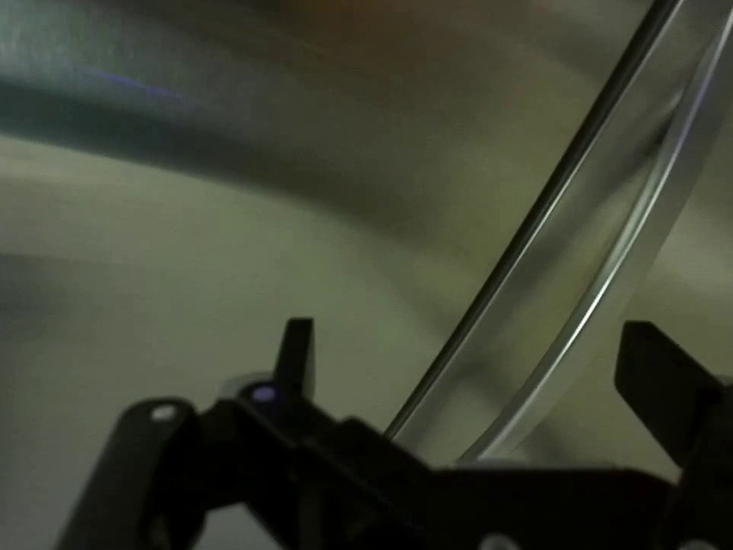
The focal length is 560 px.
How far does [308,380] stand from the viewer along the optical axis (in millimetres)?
136

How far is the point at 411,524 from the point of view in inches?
2.94

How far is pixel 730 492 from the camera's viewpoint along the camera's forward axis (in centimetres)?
8.2

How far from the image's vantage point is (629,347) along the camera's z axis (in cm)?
16.2
